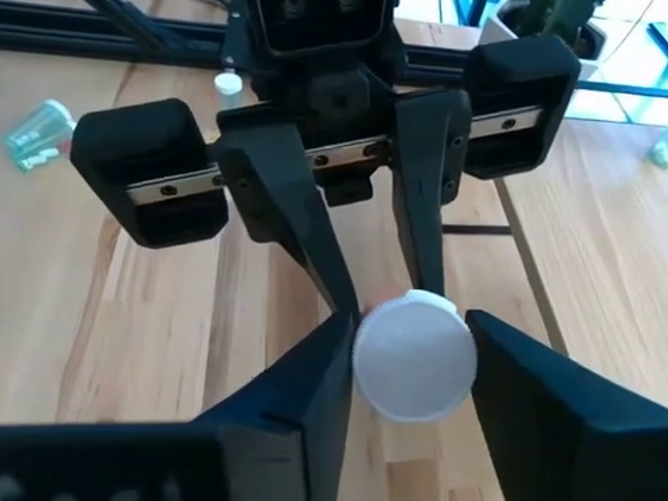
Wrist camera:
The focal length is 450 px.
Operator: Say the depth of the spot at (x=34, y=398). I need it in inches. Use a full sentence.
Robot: The spot at (x=34, y=398) appears at a camera distance of 13.1in.
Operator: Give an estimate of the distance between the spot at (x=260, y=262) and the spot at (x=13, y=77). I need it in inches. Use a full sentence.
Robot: In the real scene, the spot at (x=260, y=262) and the spot at (x=13, y=77) are separated by 14.5in, point to point.
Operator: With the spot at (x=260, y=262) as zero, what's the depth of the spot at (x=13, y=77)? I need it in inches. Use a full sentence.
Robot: The depth gap between the spot at (x=260, y=262) and the farther spot at (x=13, y=77) is 4.3in.
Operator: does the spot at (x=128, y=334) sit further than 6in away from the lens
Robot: Yes
